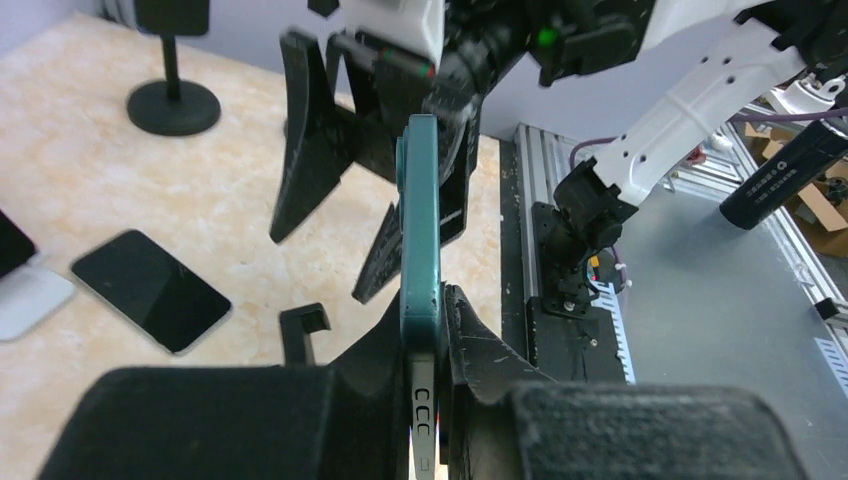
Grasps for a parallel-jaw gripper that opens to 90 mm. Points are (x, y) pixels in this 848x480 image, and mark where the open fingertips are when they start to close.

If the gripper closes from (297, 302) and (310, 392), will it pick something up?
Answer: Yes

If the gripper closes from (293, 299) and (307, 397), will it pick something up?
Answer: Yes

